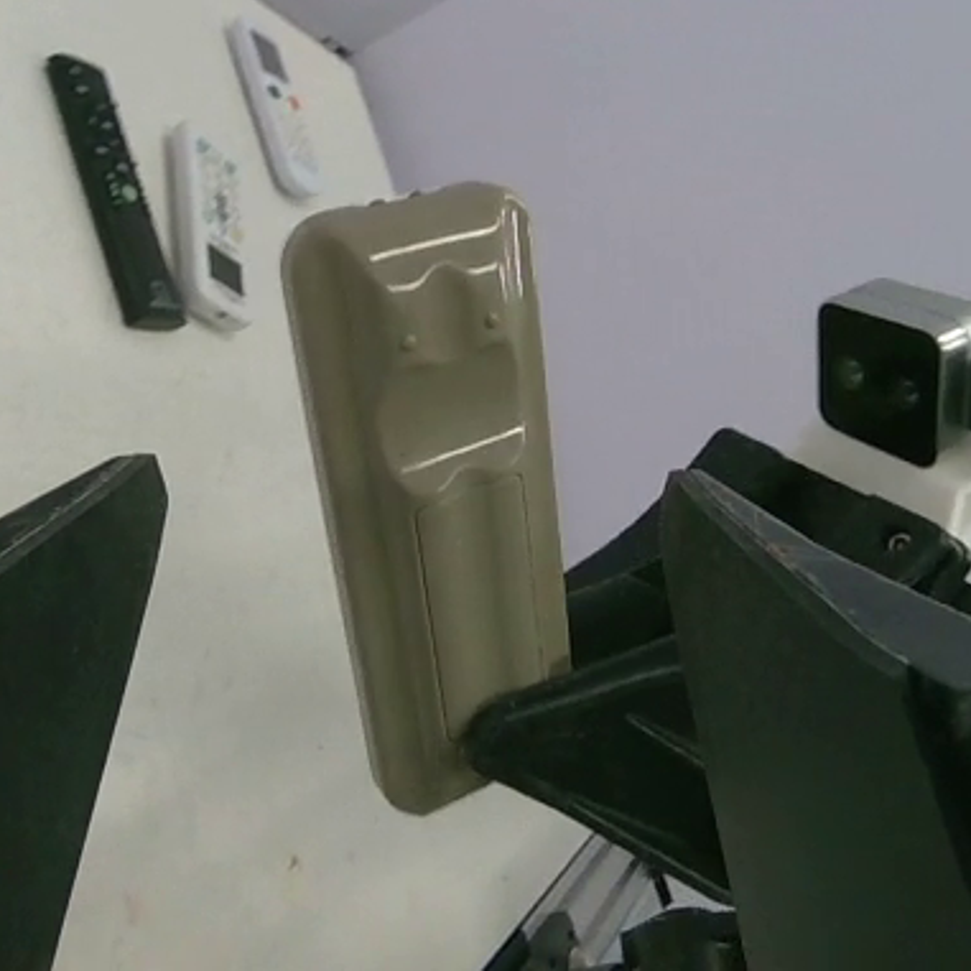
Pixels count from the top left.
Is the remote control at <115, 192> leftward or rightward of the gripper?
left
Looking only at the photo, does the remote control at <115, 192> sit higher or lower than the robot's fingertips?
higher
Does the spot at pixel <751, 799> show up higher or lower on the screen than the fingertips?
lower
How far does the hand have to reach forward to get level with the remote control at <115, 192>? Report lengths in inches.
approx. 12.1 inches
